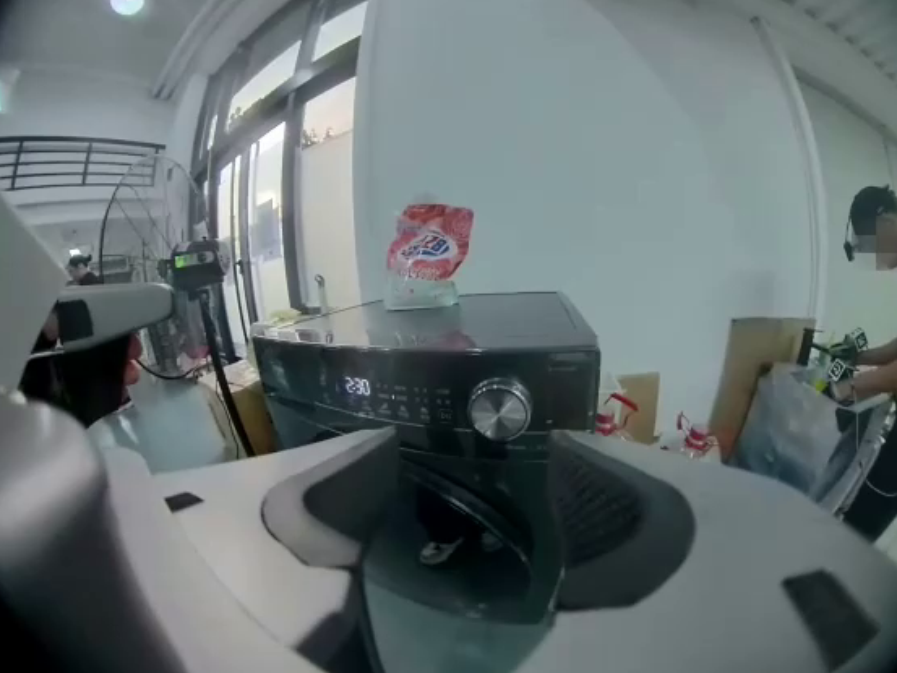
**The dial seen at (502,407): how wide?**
Around 6.5 cm

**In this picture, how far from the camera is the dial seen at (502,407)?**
Around 23.7 cm

